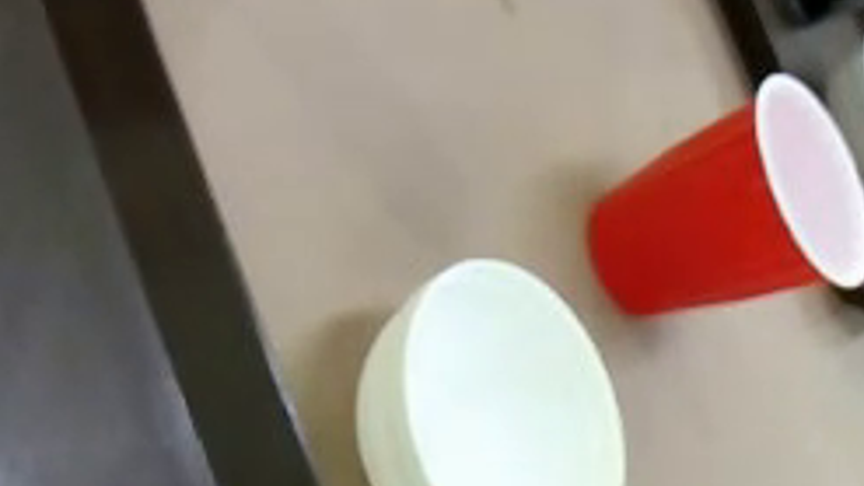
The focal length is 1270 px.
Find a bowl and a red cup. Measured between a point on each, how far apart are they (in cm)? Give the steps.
Bowl: pixel (487, 428), depth ≈ 42.9 cm
Red cup: pixel (753, 204), depth ≈ 51.8 cm
Gap in the image plane ≈ 14.1 cm
Depth gap = 51.8 - 42.9 = 8.9 cm
Distance = √(gap in the image plane² + depth gap²) = √(14.1² + 8.9²) = 16.7 cm
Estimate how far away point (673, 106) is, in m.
0.70
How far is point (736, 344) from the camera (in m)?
0.68
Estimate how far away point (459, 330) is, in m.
0.43
